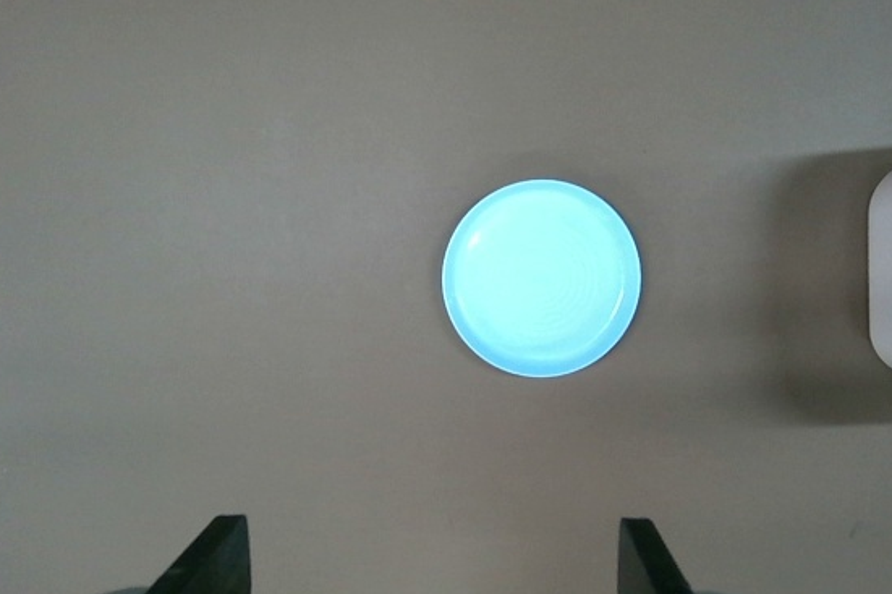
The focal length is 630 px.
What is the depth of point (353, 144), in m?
0.605
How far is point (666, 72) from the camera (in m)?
0.579
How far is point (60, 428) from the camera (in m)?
0.658
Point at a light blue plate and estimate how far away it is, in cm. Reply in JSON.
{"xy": [541, 264], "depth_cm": 60.0}
